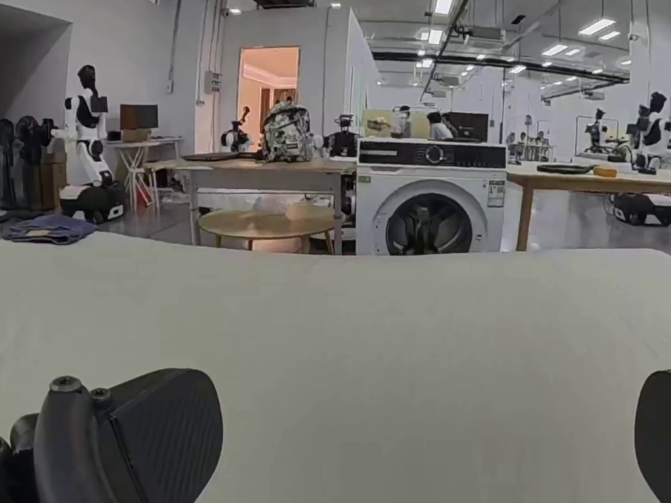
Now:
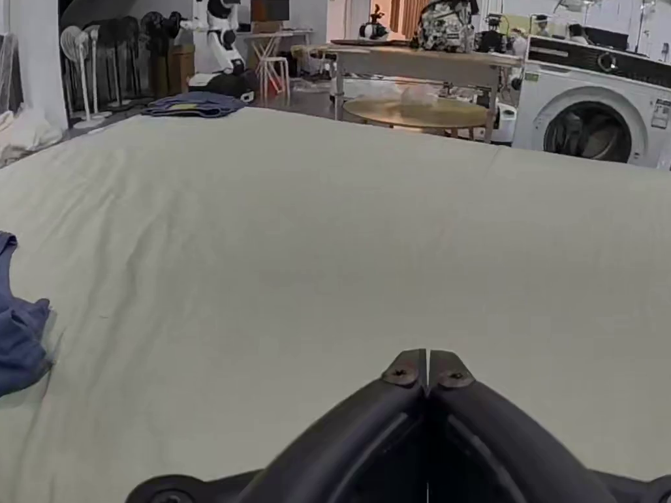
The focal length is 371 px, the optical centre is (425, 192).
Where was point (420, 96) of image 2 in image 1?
[271, 205]
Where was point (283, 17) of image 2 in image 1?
[152, 124]
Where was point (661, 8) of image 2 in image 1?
[520, 82]
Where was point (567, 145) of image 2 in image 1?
[419, 235]
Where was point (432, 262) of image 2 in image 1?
[218, 382]
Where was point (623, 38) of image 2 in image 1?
[483, 117]
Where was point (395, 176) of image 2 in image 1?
[208, 300]
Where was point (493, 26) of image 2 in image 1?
[345, 126]
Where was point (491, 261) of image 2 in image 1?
[271, 377]
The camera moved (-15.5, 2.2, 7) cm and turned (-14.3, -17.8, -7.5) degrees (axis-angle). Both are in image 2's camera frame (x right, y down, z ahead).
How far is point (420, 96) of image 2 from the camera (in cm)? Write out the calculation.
Same point in image 1: (271, 205)
Lens distortion: too large to triangulate
Estimated depth: about 190.4 cm
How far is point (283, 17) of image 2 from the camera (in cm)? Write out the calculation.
Same point in image 1: (152, 124)
Lens distortion: too large to triangulate
Estimated depth: about 505.1 cm
